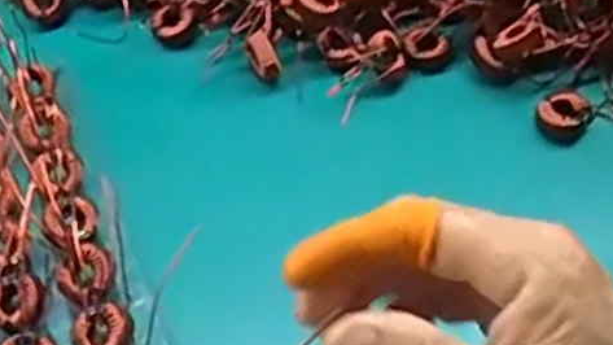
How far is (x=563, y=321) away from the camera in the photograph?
10.57 inches

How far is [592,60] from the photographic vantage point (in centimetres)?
51.3

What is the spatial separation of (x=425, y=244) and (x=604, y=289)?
5.2cm

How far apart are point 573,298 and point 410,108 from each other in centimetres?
25.2

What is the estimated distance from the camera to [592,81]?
0.510 m

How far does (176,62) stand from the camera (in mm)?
529

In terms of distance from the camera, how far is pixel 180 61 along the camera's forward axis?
528mm

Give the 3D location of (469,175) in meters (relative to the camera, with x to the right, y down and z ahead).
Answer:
(0.084, 0.001, 0.485)

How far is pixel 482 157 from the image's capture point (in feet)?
1.602

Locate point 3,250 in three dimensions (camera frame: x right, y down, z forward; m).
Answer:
(-0.143, 0.037, 0.440)

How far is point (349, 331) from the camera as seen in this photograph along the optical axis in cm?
26.1

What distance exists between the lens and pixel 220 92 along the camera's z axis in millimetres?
521

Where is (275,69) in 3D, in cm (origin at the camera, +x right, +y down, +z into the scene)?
(-1.7, -5.7, 51.3)

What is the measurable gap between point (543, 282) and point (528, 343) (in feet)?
0.058

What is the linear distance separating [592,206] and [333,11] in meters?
0.170

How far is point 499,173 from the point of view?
0.482m

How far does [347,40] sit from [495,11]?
83 mm
